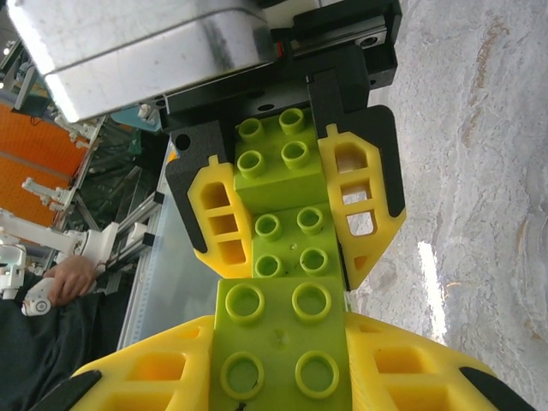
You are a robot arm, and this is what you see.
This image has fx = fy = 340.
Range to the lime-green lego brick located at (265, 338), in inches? I'd say 3.1 inches.
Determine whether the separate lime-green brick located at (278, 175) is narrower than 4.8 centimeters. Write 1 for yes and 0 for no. 1
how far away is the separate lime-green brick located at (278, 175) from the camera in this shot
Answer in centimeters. I'd say 11.5 centimeters.
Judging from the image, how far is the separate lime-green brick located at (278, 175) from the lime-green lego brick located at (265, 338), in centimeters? The distance is about 5.6 centimeters.
